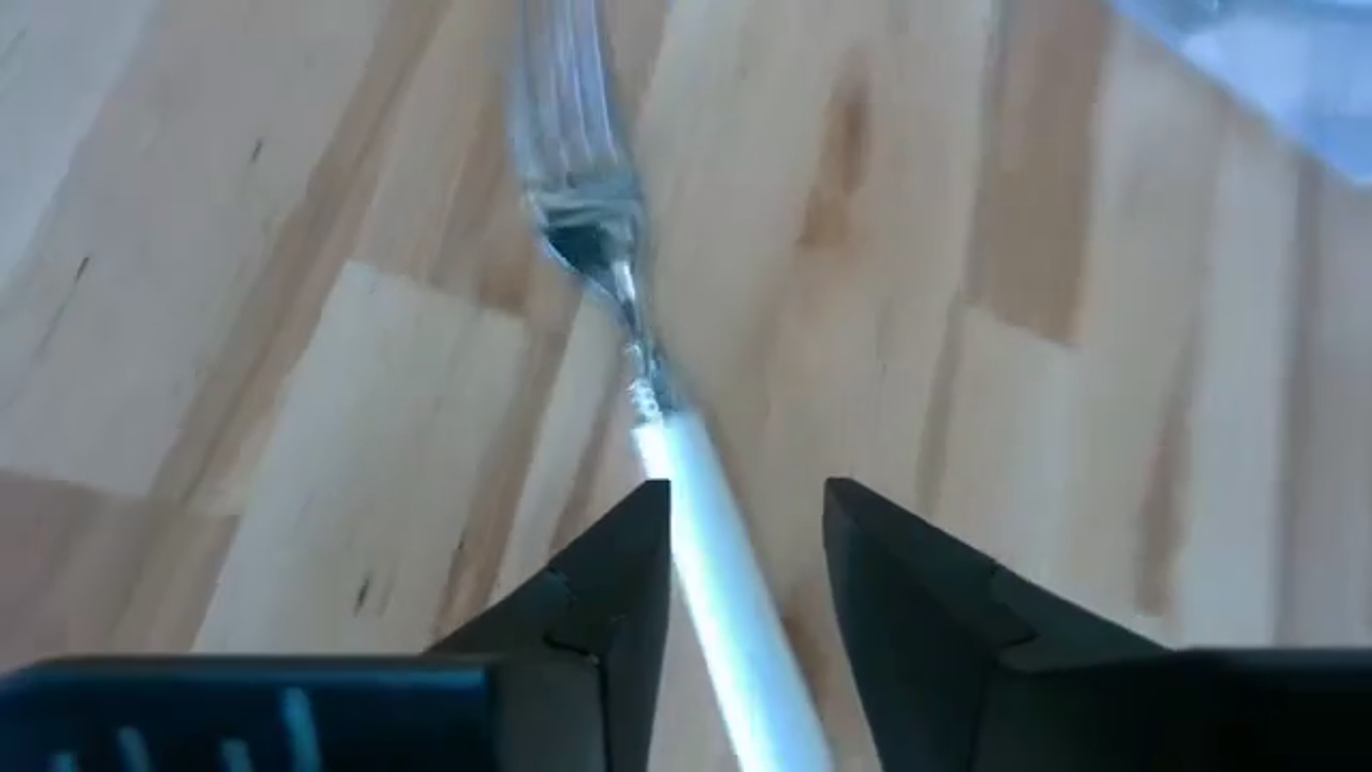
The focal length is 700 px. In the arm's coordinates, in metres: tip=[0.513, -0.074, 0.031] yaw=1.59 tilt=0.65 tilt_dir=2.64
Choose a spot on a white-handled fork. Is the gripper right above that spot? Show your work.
White-handled fork: at (691, 511)
Where the gripper would land: (686, 518)
Error right in the picture ≈ 0.002 m
Error up in the picture ≈ 0.002 m
Picture right, in the arm's axes = (cos(yaw), sin(yaw)) = (cos(1.59), sin(1.59)) = (-0.019, 1.000)
Picture up, in the arm's axes = (-sin(yaw), cos(yaw)) = (-1.000, -0.019)
Move = error right × picture right + error up × picture up = 0.002 × (-0.019, 1.000) + 0.002 × (-1.000, -0.019) = (-0.002, 0.002) m
Goal = tip + move = (0.513, -0.074) + (-0.002, 0.002) = (0.511, -0.072) m
Length of the move = √((-0.002)² + 0.002²) = 0.003 m
Lined up (within 0.02 m)? 0.003 < 0.02, so yes
